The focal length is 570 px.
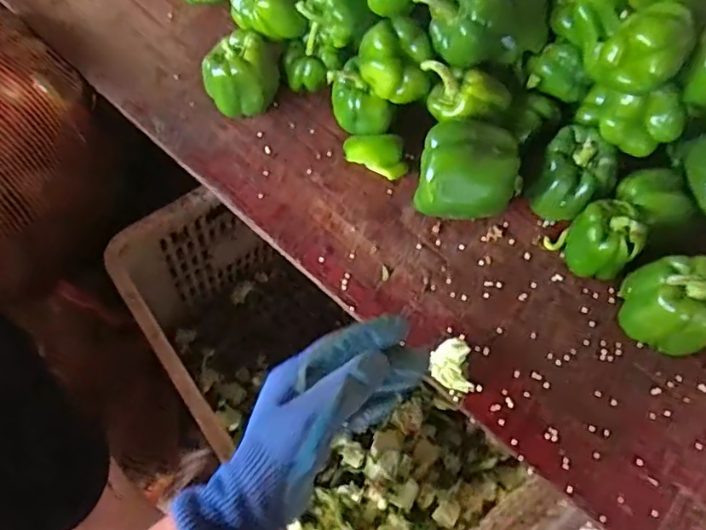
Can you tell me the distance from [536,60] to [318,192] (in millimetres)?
253

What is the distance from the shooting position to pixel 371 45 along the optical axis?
541 mm

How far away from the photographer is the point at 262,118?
0.627 metres

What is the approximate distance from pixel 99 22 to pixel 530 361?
607 millimetres

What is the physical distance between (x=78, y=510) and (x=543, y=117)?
1.908 ft

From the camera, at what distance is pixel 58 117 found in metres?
0.608

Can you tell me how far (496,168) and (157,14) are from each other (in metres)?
0.450

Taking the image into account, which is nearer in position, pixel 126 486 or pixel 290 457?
pixel 290 457

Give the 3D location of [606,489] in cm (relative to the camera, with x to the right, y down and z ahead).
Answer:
(20.6, 18.3, 48.7)

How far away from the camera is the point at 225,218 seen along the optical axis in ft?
2.367

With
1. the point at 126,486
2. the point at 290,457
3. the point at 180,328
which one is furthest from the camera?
the point at 180,328

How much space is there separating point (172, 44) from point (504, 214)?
16.88 inches

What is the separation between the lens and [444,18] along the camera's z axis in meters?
0.525

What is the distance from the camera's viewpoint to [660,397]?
0.523 m

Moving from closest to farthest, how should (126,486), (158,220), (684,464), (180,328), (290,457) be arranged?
(290,457) → (684,464) → (126,486) → (158,220) → (180,328)

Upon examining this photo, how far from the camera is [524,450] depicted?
1.623 ft

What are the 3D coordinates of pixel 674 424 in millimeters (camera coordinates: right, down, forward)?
(273, 136, 514)

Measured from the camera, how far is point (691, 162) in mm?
552

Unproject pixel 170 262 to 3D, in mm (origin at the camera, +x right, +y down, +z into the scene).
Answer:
(-232, -3, 713)

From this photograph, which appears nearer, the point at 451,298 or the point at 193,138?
the point at 451,298

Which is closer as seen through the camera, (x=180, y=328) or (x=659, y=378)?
(x=659, y=378)

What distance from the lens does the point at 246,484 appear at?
0.328 metres

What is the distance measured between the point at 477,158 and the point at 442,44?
0.110 m
